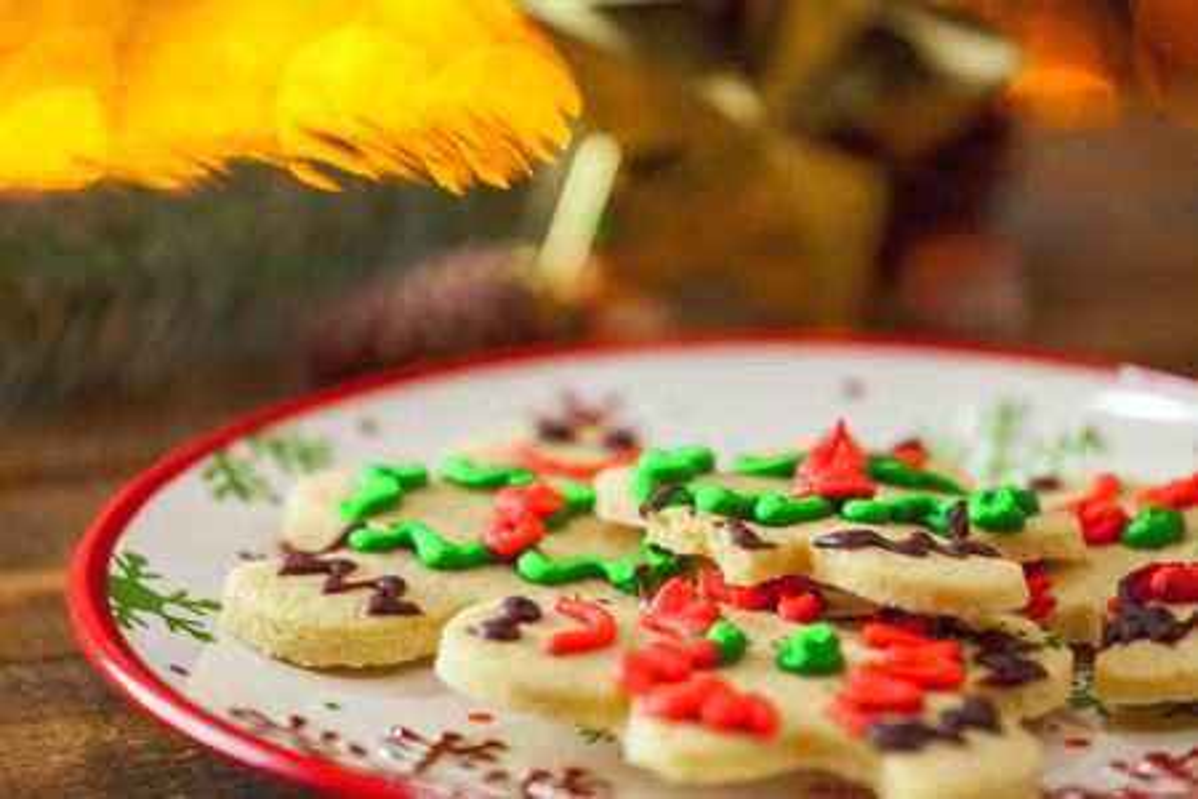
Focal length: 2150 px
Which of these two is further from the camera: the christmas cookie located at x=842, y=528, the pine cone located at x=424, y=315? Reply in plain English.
The pine cone is deeper.

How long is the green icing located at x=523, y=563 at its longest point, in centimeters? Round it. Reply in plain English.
Best guess, 5 centimetres.

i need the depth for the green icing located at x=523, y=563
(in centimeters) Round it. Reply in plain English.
About 34 centimetres from the camera.

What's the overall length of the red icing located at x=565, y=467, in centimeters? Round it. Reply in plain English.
2 centimetres, roughly.

